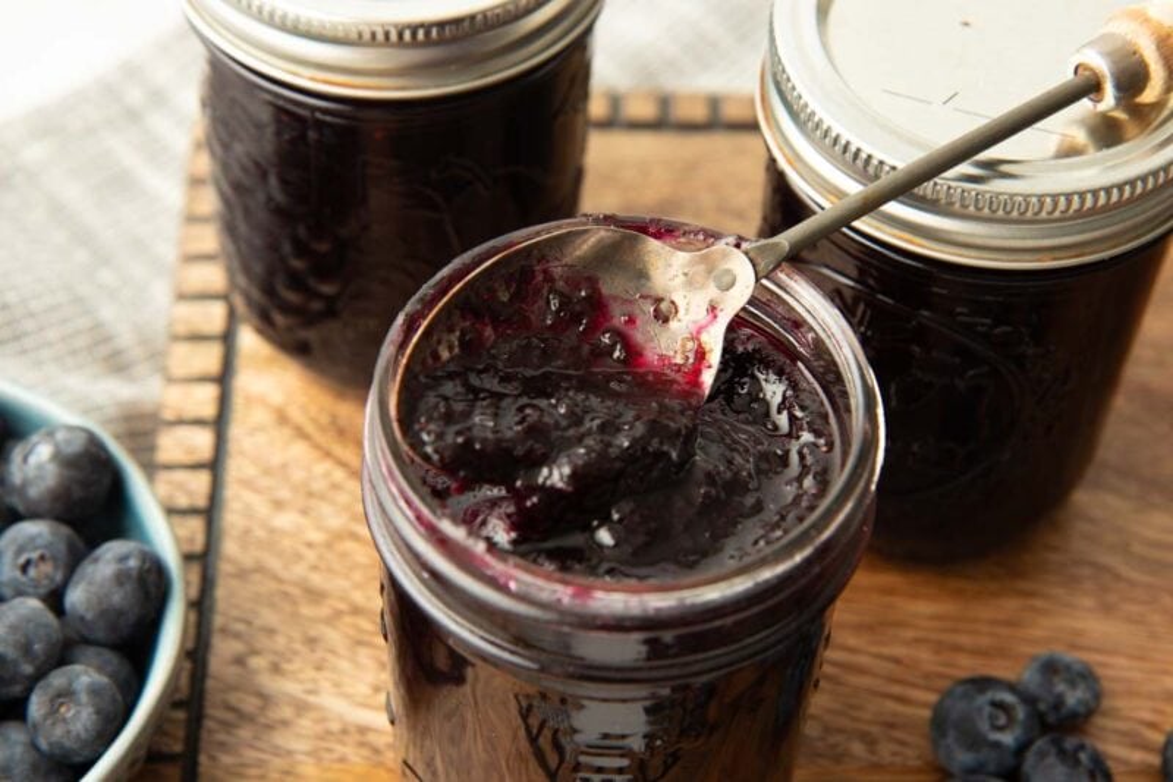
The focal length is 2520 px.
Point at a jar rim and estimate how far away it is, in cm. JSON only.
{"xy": [603, 594], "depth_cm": 31.6}
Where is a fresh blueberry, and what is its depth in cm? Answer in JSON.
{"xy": [981, 726], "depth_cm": 40.4}
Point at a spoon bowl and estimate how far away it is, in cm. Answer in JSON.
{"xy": [632, 294], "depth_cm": 36.0}
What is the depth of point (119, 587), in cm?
39.9
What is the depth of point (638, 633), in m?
0.318
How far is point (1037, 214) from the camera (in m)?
0.376
